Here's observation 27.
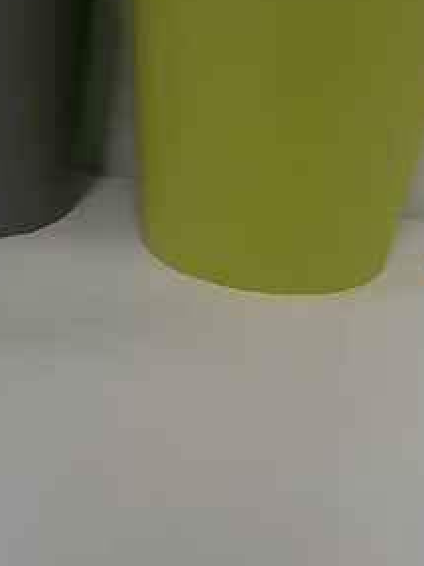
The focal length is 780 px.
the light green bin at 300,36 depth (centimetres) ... 37.1
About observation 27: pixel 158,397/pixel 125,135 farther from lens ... pixel 125,135
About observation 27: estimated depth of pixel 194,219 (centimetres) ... 43.2
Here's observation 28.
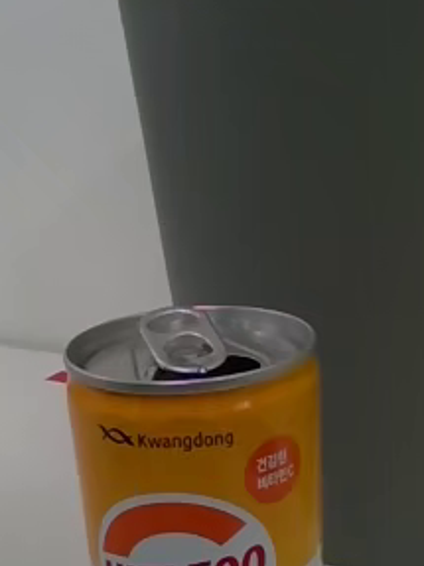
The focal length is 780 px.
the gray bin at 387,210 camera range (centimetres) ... 25.0
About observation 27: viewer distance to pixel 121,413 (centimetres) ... 31.6
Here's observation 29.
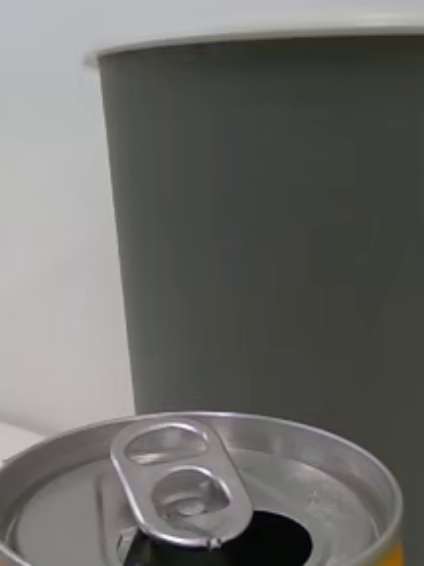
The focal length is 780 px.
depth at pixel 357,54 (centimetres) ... 16.9
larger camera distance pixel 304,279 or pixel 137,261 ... pixel 137,261
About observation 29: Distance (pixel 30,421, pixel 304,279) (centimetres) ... 38.7
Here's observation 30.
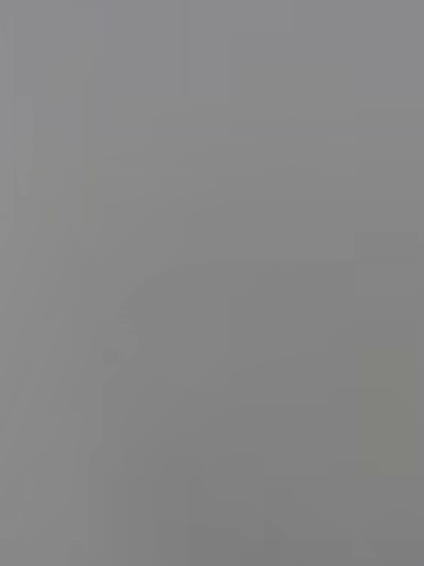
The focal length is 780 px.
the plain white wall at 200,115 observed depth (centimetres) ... 23.8
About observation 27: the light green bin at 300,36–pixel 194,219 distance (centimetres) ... 11.3
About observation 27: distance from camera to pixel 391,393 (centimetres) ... 35.2
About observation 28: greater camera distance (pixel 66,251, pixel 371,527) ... pixel 66,251
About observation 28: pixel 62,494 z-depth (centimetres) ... 37.6
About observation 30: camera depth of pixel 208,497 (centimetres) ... 22.6
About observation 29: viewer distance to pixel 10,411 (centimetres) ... 54.5
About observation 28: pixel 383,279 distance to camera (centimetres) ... 25.8
